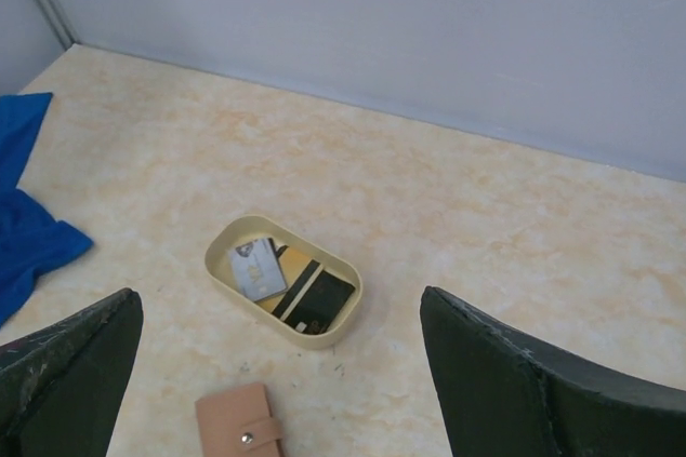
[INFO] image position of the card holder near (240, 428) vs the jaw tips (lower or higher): Lower.
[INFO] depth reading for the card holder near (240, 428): 18 inches.
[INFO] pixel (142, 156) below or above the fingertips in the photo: Above.
